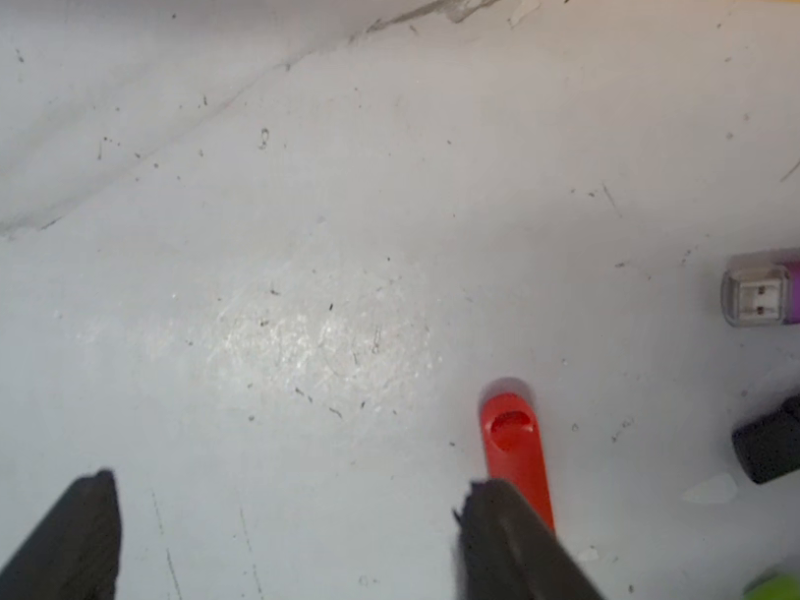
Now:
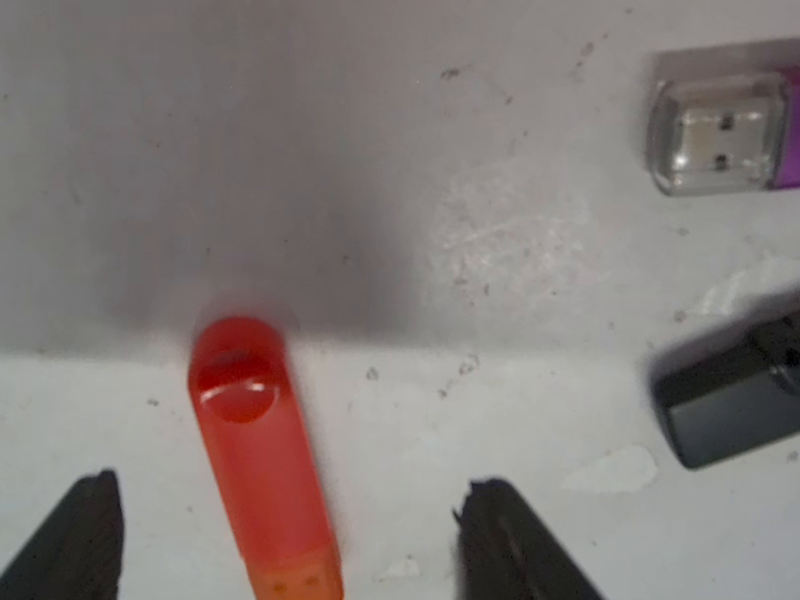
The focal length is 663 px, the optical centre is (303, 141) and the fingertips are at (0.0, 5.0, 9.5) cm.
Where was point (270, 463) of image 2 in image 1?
[524, 476]
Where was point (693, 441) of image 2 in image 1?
[758, 466]
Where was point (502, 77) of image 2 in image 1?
[646, 266]
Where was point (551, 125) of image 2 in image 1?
[670, 290]
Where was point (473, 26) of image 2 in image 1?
[631, 243]
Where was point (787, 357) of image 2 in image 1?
out of view
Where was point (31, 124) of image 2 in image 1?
[411, 290]
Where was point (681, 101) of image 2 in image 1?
[737, 280]
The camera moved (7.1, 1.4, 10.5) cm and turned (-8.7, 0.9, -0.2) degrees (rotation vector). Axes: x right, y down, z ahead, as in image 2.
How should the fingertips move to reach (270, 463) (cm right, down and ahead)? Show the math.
In image 1: (524, 476)
Lens distortion: small
With the camera's turn undone = (524, 476) rotated by (8.7, -0.9, 0.2) degrees = (499, 357)
Disparity in x = 499 - 270 = 229 px
Pixels from centre = 499 - 303 = 196 px
Depth = (focal length × move right - pixels from centre × move ahead) / disparity = (663 × 7.1 - 196 × 10.5) / 229 = (4707.3 - 2058) / 229 = 2649.3 / 229 = 11.6 cm
Right of the camera ≈ -0.6 cm
Down from the camera ≈ 5.3 cm
From the fingertips = (right, down, depth) - fingertips = (-0.6, 5.3, 11.6) - (0.0, 5.0, 9.5) = (-0.6, 0.3, 2.1) cm
Between the fingers? no
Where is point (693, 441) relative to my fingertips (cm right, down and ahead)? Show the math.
In image 1: (758, 466)
Lens distortion: small, but non-square pixels can throw off triangulation
Estimated depth ≈ 11.5 cm
Right of the camera ≈ 6.8 cm
Down from the camera ≈ 4.9 cm
From the fingertips = (right, down, depth) - fingertips = (6.8, 4.9, 11.5) - (0.0, 5.0, 9.5) = (6.8, -0.1, 2.0) cm
Between the fingers? no
